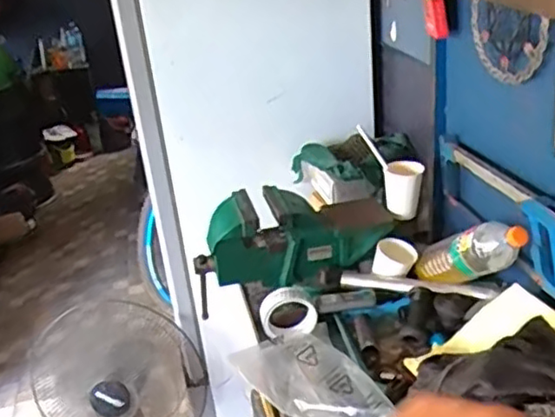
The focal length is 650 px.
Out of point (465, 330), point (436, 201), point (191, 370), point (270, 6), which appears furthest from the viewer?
point (191, 370)

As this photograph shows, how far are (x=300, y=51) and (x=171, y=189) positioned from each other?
1.690 feet

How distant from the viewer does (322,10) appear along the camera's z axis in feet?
5.17

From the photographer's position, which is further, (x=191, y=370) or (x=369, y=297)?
(x=191, y=370)

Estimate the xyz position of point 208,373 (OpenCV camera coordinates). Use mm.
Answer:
(-205, 491, 1937)

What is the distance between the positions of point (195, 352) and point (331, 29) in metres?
0.99

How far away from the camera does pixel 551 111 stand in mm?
887

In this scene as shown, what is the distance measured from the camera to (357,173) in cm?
144.4

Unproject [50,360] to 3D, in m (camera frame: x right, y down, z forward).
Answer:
(-0.909, 0.611, 2.586)

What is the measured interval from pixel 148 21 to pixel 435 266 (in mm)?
818

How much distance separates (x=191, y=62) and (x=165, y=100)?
132 millimetres

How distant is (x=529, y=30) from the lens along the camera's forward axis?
2.926 feet

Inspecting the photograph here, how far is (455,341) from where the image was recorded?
1.02m

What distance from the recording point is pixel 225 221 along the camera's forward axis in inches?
44.71

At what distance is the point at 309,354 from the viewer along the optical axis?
1.01m

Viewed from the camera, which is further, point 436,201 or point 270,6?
point 270,6

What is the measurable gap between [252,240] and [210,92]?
567 mm

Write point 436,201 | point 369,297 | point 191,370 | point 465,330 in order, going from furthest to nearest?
point 191,370, point 436,201, point 369,297, point 465,330

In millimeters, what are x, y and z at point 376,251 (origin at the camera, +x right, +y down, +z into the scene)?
(181, 79, 1194)

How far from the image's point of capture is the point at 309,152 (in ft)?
5.12

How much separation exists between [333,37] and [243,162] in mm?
395

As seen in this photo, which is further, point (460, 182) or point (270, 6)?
point (270, 6)

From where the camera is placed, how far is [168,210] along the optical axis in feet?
6.03
